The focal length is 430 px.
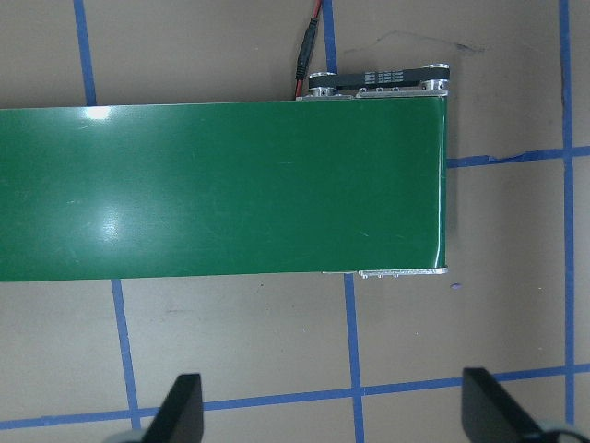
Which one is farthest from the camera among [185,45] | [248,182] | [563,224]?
[563,224]

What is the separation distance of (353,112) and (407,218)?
0.103 meters

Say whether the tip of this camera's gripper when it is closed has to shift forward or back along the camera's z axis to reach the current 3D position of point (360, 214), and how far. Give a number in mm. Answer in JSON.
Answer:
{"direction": "forward", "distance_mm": 215}

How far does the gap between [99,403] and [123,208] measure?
9.37 inches

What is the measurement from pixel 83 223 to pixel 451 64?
1.237ft

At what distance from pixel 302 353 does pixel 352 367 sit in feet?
0.185

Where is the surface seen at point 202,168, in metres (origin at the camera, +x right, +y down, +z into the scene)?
(-0.084, -0.043, 0.366)

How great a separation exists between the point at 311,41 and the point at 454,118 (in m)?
0.162

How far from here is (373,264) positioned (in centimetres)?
37.9

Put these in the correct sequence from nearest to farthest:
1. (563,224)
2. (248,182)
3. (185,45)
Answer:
(248,182)
(185,45)
(563,224)

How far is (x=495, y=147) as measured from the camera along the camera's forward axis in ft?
1.426

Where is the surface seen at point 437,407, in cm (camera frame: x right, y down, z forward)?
(15.1, 20.9, 47.1)

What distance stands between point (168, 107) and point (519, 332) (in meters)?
0.424

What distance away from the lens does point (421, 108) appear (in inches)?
14.26

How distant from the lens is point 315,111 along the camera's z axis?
361 millimetres

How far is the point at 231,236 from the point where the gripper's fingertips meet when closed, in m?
0.230

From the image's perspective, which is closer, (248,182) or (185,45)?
(248,182)

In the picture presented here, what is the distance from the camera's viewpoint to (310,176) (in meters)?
0.369

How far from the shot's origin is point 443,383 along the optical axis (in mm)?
467

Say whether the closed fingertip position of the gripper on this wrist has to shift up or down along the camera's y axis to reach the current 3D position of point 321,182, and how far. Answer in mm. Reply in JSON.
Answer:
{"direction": "up", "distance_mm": 92}

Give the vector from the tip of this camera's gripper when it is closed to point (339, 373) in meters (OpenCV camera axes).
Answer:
(0.032, 0.108, 0.303)

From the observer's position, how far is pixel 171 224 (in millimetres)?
371

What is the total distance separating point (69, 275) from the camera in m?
0.374

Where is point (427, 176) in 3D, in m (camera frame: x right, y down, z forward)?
(0.111, -0.037, 0.372)

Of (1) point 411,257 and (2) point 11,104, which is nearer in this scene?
(1) point 411,257

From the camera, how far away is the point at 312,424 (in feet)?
1.541

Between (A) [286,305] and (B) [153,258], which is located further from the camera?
(A) [286,305]
